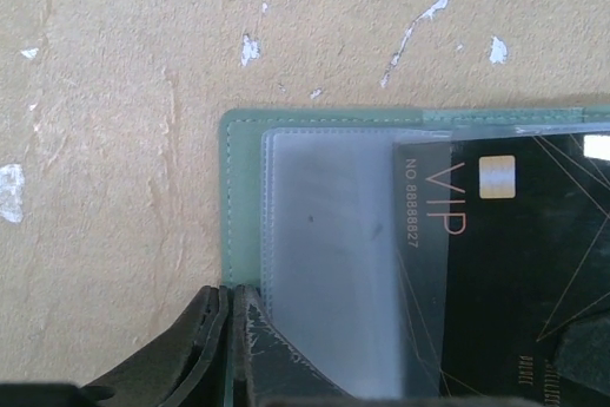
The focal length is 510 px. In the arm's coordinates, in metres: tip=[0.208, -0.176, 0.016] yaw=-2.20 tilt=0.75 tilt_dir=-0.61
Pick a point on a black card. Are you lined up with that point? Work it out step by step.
Black card: pixel (511, 202)
Going straight down, the gripper lands at: (231, 293)
Error right in the image ≈ 0.078 m
Error up in the image ≈ 0.029 m
Image right, in the arm's axes = (cos(yaw), sin(yaw)) = (cos(-2.20), sin(-2.20)) = (-0.589, -0.808)
Image up, in the arm's axes = (-sin(yaw), cos(yaw)) = (0.808, -0.589)
Move = error right · image right + error up · image up = 0.078 · (-0.589, -0.808) + 0.029 · (0.808, -0.589) = (-0.023, -0.080) m
New position = tip + move = (0.208, -0.176) + (-0.023, -0.080) = (0.185, -0.256) m
Distance to move = √((-0.023)² + (-0.080)²) = 0.083 m
Lined up (within 0.02 m)? 0.083 ≥ 0.02, so no
